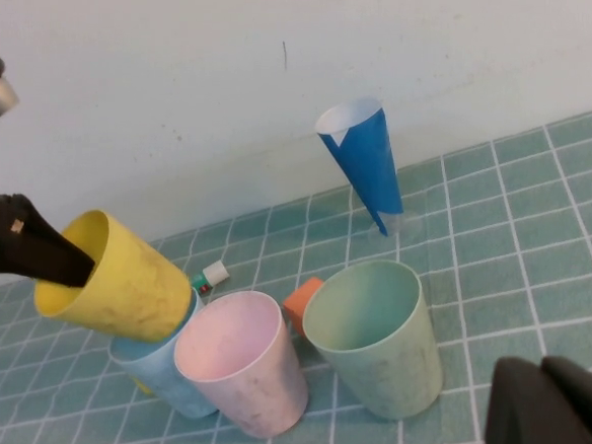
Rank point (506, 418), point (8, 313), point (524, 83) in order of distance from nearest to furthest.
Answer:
1. point (506, 418)
2. point (524, 83)
3. point (8, 313)

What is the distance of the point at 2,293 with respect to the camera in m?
0.772

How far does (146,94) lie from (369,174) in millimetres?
248

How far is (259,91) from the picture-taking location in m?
0.585

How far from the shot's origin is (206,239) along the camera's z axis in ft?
2.175

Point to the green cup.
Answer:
(374,336)

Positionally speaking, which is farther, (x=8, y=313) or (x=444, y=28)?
(x=8, y=313)

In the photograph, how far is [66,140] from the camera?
0.647 meters

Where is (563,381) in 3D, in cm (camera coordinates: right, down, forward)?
(4.3, 2.6, 10.1)

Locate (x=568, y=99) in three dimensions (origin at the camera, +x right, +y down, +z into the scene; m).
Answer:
(0.243, -0.109, 0.558)

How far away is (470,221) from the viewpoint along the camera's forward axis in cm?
51.1

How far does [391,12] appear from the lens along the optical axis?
52.7 centimetres

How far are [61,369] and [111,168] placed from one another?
21.5cm

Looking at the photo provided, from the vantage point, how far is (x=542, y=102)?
1.845ft

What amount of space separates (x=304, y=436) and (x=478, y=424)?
11.4cm

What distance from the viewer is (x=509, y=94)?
1.840 ft

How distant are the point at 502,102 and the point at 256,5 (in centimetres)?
23.7

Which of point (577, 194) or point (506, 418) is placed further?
point (577, 194)
